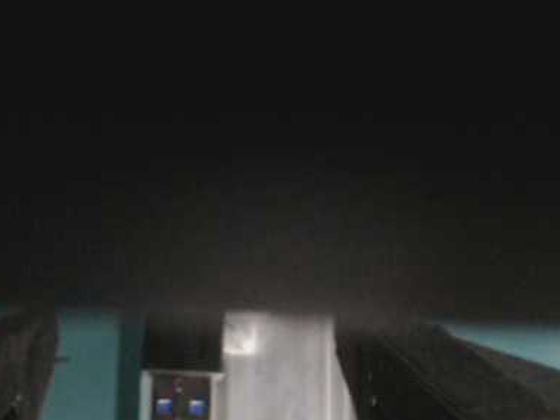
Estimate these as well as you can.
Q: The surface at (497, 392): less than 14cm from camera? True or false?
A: True.
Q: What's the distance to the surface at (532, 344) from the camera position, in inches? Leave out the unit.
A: 8.6
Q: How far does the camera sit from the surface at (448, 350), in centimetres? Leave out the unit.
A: 11.3
